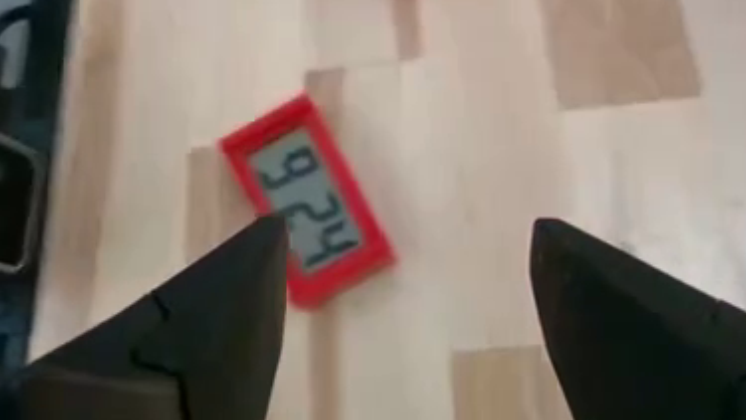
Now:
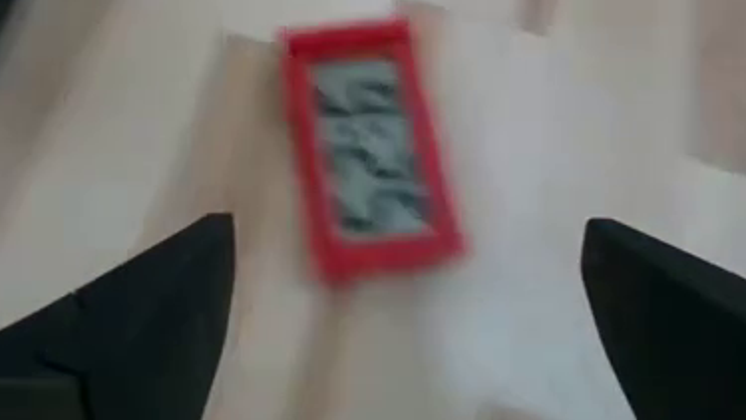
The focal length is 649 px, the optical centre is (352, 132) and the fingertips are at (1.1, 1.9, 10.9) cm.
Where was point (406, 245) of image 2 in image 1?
[354, 263]
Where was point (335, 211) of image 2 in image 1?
[297, 256]
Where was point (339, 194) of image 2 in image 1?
[296, 242]
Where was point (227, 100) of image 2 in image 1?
[206, 199]
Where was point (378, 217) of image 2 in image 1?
[329, 249]
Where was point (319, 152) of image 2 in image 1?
[274, 216]
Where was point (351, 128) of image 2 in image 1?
[290, 191]
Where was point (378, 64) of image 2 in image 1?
[297, 135]
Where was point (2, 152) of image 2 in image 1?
[75, 292]
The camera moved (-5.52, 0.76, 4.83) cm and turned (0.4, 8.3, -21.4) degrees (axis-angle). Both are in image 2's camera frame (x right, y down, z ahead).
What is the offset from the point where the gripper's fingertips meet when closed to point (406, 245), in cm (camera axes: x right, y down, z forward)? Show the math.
Match in image 1: (354, 263)
Lens distortion: small
Without the rotation = (354, 263) rotated by (-0.4, -8.3, 21.4) degrees = (212, 244)
Parallax in x = 212 − 406 = -194 px
Pixels from centre = 212 − 352 = -140 px
Depth = (focal length × move right − pixels from centre × move ahead) ÷ parallax = (649 × (-5.52) − (-140) × 4.83) ÷ (-194) = (-3582.48 − (-676.2)) ÷ (-194) = -2906.28 ÷ (-194) = 15.0 cm
Right of the camera = (x − centre x) × depth ÷ focal length = (406 − 352) × 15.0 ÷ 649 = 1.2 cm
Down from the camera = (y − centre y) × depth ÷ focal length = (245 − 132) × 15.0 ÷ 649 = 2.6 cm
Offset = (right, down, depth) − fingertips = (1.2, 2.6, 15.0) − (1.1, 1.9, 10.9) = (0.1, 0.7, 4.1) cm
Between the fingers? no
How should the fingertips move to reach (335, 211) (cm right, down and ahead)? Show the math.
Match in image 1: (297, 256)
Lens distortion: small
Without the rotation = (297, 256) rotated by (-0.4, -8.3, 21.4) degrees = (158, 217)
Parallax in x = 158 − 335 = -177 px
Pixels from centre = 158 − 352 = -194 px
Depth = (focal length × move right − pixels from centre × move ahead) ÷ parallax = (649 × (-5.52) − (-194) × 4.83) ÷ (-177) = (-3582.48 − (-937.02)) ÷ (-177) = -2645.46 ÷ (-177) = 14.9 cm
Right of the camera = (x − centre x) × depth ÷ focal length = (335 − 352) × 14.9 ÷ 649 = -0.4 cm
Down from the camera = (y − centre y) × depth ÷ focal length = (211 − 132) × 14.9 ÷ 649 = 1.8 cm
Offset = (right, down, depth) − fingertips = (-0.4, 1.8, 14.9) − (1.1, 1.9, 10.9) = (-1.5, -0.1, 4.0) cm
Between the fingers? no
